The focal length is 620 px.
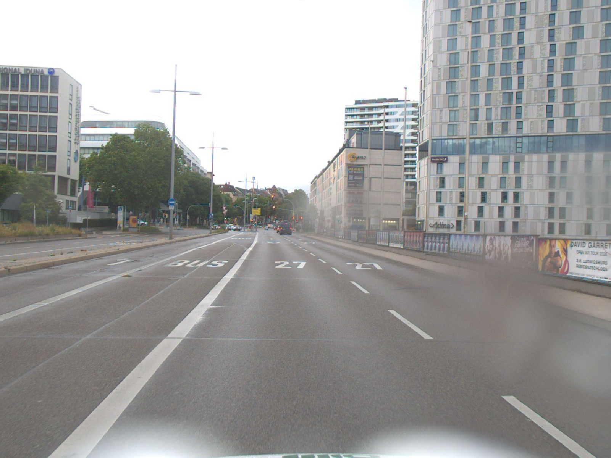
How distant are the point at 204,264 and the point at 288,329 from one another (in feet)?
49.4

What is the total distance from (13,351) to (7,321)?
2340 millimetres

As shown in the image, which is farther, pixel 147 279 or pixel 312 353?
pixel 147 279

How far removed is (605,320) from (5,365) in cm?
888

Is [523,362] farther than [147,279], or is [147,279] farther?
[147,279]

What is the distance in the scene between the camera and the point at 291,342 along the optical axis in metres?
8.13

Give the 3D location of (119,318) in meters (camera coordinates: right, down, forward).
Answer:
(-3.08, 1.41, 10.17)

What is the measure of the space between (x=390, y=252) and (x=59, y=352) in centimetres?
2705

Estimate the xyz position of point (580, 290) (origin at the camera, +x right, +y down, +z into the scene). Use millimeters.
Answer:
(6257, 1334, 14108)

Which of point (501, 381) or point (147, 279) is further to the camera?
point (147, 279)

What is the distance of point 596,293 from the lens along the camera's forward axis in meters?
13.7

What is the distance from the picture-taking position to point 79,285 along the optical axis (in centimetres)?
1516

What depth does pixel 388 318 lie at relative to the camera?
10342 millimetres

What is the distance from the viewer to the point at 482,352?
25.3ft

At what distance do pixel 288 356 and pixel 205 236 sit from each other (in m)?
69.7

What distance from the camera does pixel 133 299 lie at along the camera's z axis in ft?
41.4

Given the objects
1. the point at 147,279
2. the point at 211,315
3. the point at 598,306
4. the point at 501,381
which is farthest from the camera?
the point at 147,279

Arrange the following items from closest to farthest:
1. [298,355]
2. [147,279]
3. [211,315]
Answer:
[298,355] → [211,315] → [147,279]

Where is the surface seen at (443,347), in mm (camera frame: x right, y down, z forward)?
(1780, 1458, 7972)

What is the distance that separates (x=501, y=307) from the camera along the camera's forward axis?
12.3 metres

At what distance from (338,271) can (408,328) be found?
1168 cm

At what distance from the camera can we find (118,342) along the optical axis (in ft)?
26.1

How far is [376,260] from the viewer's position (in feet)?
92.2
